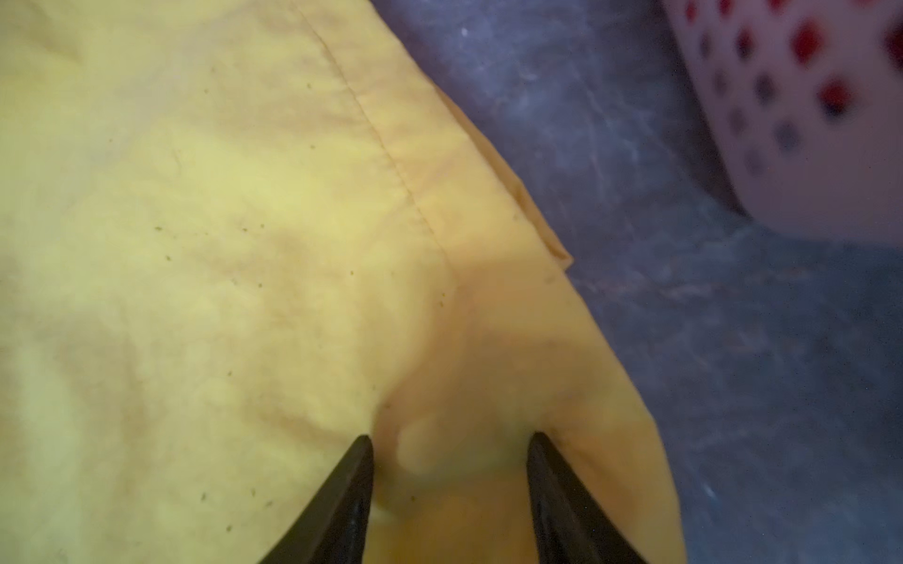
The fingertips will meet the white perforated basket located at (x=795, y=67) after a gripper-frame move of 7 cm right, 9 cm up and 1 cm forward.
